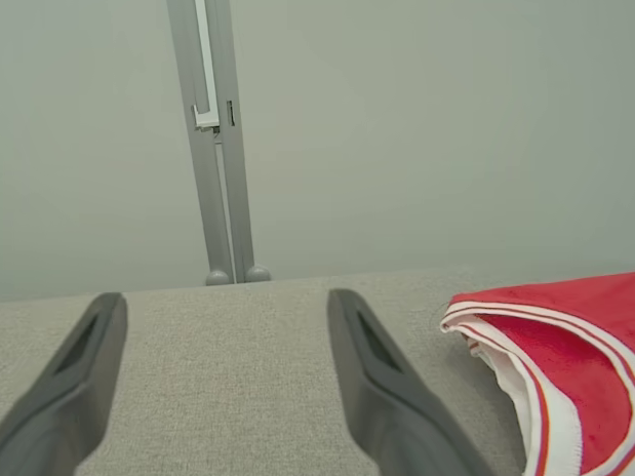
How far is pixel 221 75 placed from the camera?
690 mm

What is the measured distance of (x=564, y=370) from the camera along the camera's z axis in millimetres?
306

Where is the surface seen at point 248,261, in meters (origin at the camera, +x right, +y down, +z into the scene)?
(-0.108, 0.037, 0.808)

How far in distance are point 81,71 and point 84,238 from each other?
254 millimetres

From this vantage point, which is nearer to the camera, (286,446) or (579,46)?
(286,446)

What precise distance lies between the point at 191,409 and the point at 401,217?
0.533 m

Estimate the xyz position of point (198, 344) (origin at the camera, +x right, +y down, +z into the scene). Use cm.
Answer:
(-9.5, 8.6, 39.7)

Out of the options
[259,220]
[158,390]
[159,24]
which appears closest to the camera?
[158,390]

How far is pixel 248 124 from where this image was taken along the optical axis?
0.721m

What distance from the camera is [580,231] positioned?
0.825 metres

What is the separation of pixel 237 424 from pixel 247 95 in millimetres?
506

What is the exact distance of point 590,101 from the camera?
2.455 ft

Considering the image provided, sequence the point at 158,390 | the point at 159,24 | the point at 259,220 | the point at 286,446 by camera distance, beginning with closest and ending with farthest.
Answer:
the point at 286,446 < the point at 158,390 < the point at 159,24 < the point at 259,220

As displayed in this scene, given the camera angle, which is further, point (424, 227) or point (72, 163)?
point (424, 227)

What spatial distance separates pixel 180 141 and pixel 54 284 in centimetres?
32.6

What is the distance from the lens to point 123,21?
2.113ft

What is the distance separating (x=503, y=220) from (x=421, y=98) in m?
0.222

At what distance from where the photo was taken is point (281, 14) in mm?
671

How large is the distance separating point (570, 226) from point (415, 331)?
50.5 cm

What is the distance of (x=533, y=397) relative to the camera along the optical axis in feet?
0.927

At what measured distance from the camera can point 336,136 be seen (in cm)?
73.9

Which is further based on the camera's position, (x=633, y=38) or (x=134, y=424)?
(x=633, y=38)

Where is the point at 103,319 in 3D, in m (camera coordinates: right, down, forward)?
(-0.041, 0.016, 0.091)
